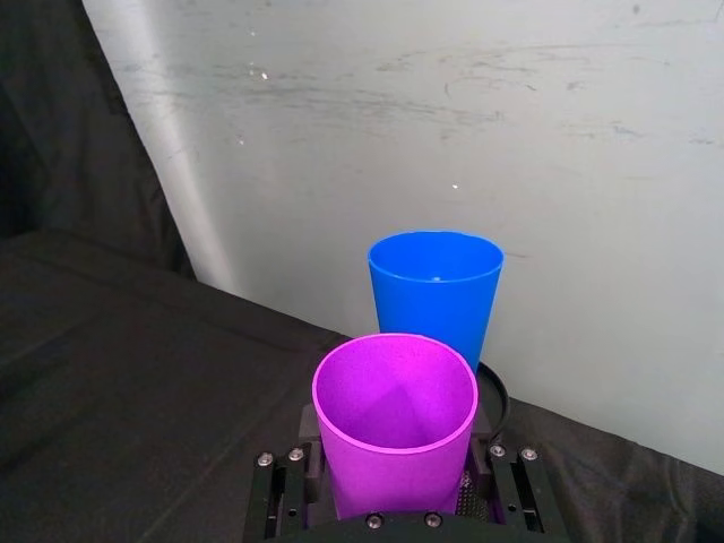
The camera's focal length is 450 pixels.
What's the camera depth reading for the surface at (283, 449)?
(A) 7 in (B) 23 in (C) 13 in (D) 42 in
C
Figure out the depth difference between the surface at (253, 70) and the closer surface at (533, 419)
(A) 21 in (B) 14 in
B
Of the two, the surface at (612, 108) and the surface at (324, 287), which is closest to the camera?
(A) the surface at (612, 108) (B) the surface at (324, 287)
A
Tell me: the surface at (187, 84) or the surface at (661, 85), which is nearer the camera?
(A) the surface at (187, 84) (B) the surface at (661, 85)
B
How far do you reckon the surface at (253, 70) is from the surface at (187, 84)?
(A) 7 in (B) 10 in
A
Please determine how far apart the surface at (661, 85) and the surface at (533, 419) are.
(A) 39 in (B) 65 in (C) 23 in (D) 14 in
D
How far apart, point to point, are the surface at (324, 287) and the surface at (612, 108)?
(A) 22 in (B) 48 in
A
